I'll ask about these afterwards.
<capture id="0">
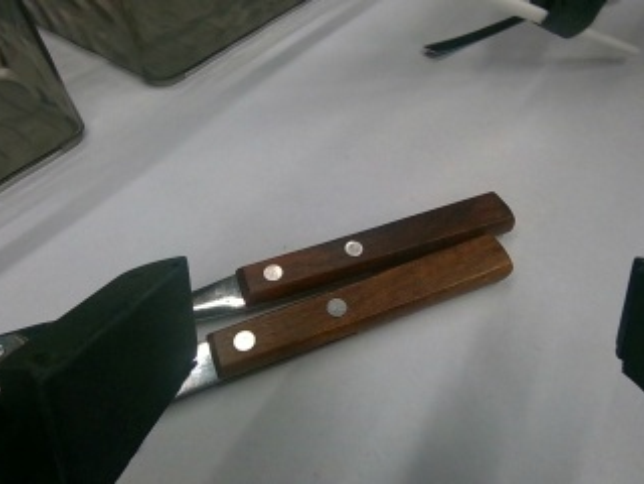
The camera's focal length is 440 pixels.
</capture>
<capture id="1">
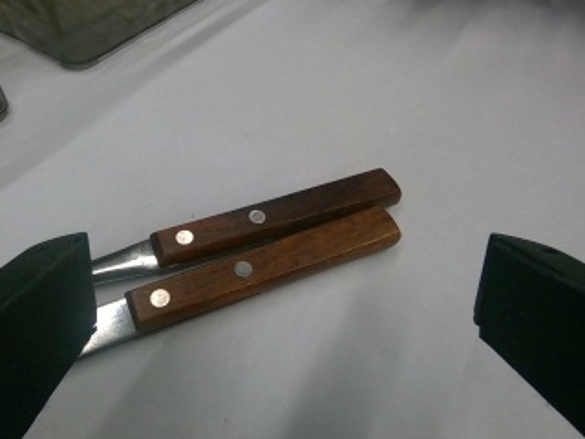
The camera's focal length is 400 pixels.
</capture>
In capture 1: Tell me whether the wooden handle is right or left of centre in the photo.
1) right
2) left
2)
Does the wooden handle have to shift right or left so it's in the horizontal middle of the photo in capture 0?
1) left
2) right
1)
